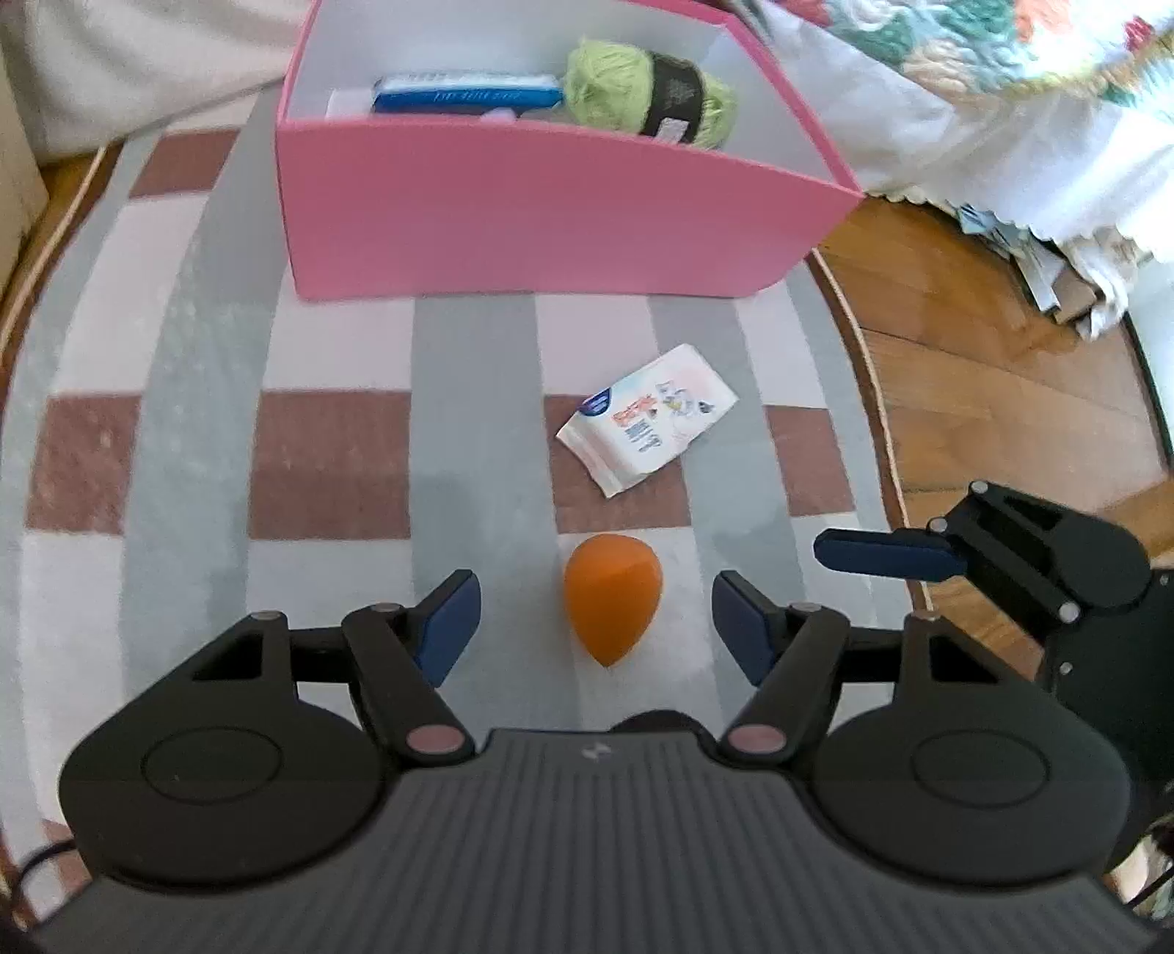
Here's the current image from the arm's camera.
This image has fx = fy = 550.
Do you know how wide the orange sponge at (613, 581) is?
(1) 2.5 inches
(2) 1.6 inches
2
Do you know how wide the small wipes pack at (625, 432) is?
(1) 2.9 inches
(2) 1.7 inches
2
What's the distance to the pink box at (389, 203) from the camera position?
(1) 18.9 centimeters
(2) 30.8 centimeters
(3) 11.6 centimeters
1
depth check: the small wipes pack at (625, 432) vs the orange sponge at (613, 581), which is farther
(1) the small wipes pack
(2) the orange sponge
1
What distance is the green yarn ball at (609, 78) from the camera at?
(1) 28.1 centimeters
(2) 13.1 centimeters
1
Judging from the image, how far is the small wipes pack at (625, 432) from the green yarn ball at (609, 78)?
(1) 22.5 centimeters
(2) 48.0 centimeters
1
